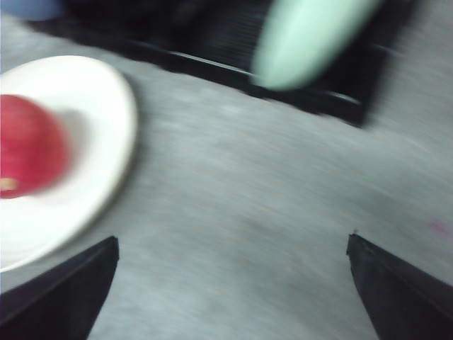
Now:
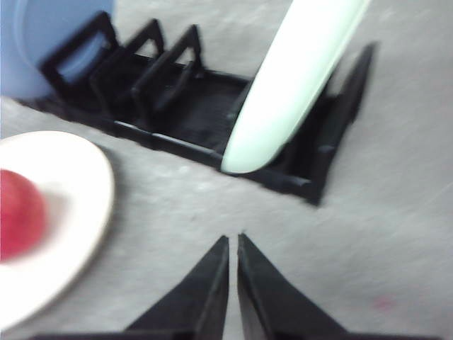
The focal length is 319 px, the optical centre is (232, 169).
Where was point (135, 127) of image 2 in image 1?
[154, 47]
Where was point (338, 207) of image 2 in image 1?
[387, 128]
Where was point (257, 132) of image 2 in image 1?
[299, 24]
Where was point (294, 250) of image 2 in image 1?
[334, 176]
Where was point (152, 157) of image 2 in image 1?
[173, 80]
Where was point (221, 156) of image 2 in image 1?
[249, 74]
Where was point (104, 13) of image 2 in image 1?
out of view
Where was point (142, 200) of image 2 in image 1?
[165, 127]
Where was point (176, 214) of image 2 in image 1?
[202, 141]
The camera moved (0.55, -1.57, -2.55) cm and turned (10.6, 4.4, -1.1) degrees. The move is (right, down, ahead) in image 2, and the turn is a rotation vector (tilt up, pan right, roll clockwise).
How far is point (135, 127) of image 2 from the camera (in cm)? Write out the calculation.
Match in image 1: (154, 47)
Lens distortion: small
Without the rotation = (154, 47) rotated by (-10.6, -4.4, 1.1) degrees = (134, 107)
Parallax in y = 107 − 127 = -20 px
Pixels from centre = 107 − 169 = -62 px
Depth = (focal length × move down − pixels from centre × move ahead) ÷ parallax = (319 × (-1.57) − (-62) × (-2.55)) ÷ (-20) = (-500.83 − 158.1) ÷ (-20) = -658.93 ÷ (-20) = 32.9 cm
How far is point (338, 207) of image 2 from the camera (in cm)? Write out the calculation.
Match in image 1: (387, 128)
Lens distortion: small
Without the rotation = (387, 128) rotated by (-10.6, -4.4, 1.1) degrees = (357, 190)
Parallax in x = 357 − 338 = 19 px
Pixels from centre = 357 − 232 = 125 px
Depth = (focal length × move right − pixels from centre × move ahead) ÷ parallax = (319 × 0.55 − 125 × (-2.55)) ÷ 19 = (175.45 − (-318.75)) ÷ 19 = 494.2 ÷ 19 = 26.0 cm
